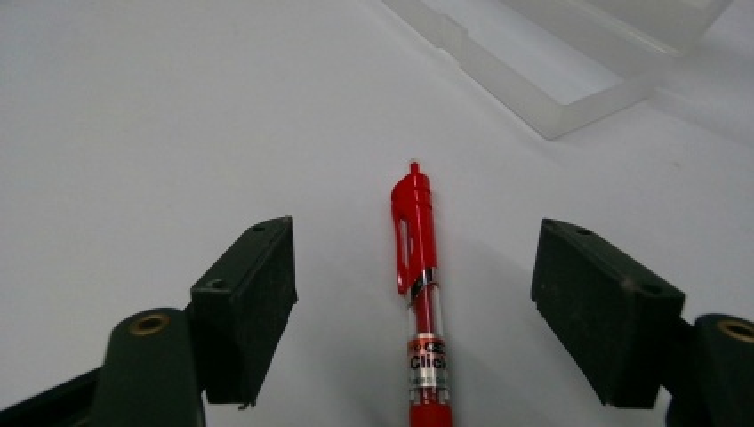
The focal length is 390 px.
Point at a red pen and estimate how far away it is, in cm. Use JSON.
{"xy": [411, 221], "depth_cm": 14.4}
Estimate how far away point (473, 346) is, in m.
0.125
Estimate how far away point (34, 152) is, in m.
0.189
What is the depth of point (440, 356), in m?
0.116
